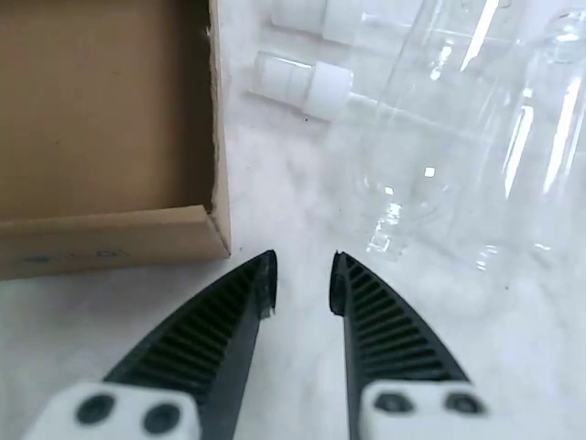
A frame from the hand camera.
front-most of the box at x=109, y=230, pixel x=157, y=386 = pixel x=157, y=386
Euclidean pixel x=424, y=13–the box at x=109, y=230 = 7.5 inches
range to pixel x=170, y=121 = 7.2 inches
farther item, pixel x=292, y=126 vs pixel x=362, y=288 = pixel x=292, y=126
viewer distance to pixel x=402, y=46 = 8.1 inches
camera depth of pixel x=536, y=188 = 7.3 inches
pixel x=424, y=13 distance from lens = 8.4 inches
